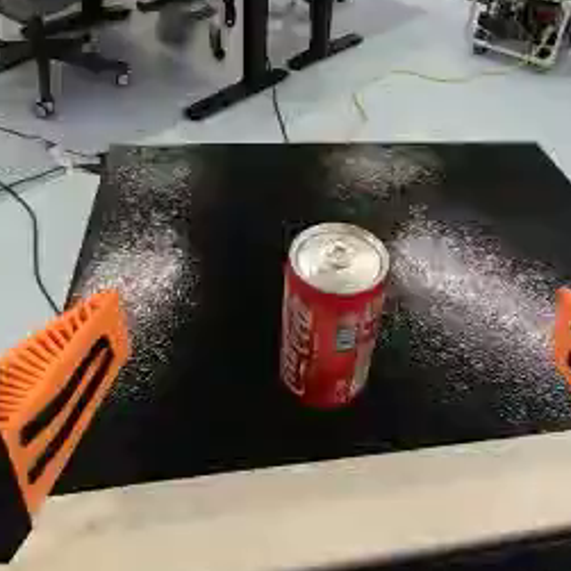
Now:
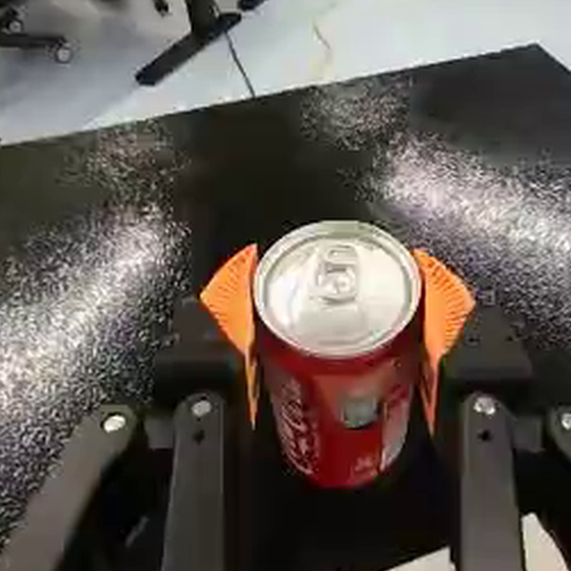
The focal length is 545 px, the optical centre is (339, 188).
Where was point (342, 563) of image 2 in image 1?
[325, 460]
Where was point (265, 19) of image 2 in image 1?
[309, 80]
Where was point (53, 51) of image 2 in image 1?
[115, 75]
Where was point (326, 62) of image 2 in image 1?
[358, 126]
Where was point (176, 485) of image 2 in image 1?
on the gripper
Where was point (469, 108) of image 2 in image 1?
[471, 182]
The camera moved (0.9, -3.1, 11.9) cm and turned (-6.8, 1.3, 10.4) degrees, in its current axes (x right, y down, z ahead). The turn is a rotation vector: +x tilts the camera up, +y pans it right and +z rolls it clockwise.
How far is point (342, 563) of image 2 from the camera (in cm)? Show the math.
Match in image 1: (325, 460)
Lens distortion: small
Corrected for the turn = (325, 460) rotated by (6.8, -1.3, -10.4) degrees = (355, 383)
Shift in y = 383 − 563 = -180 px
Pixels from centre = 383 − 188 = 195 px
Depth = (focal length × move down − pixels from centre × move ahead) / shift = (545 × (-3.1) − 195 × 11.9) / (-180) = (-1689.5 − 2320.5) / (-180) = -4010 / (-180) = 22.3 cm
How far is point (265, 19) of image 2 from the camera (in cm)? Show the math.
Match in image 1: (309, 80)
Lens distortion: small
Corrected for the turn = (309, 80) rotated by (6.8, -1.3, -10.4) degrees = (270, 20)
Shift in x = 270 − 265 = 5 px, too small to triangulate
Depth by eye ≈ 230.1 cm
